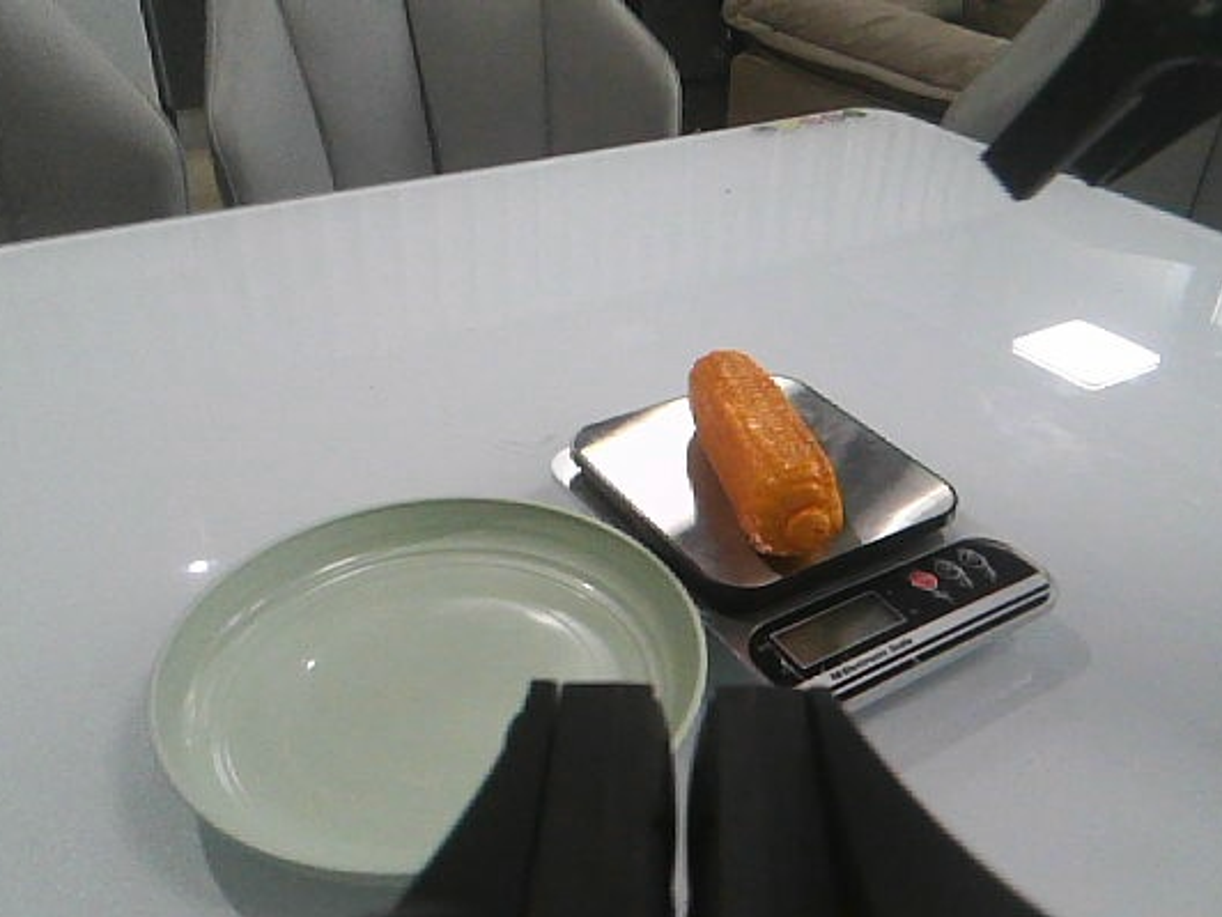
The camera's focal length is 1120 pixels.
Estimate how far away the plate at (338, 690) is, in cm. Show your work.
Actual size ≈ 19.4 cm
Opposite edges: (180, 790), (651, 556)
Size in pixels = sqrt((651 - 180)^2 + (790 - 556)^2) = 526 px
Distance = focal length * actual size / size in pixels = 1120 * 19.4 / 526 = 41.3 cm
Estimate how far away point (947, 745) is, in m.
0.434
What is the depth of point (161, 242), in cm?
79.3
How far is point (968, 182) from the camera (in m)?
0.976
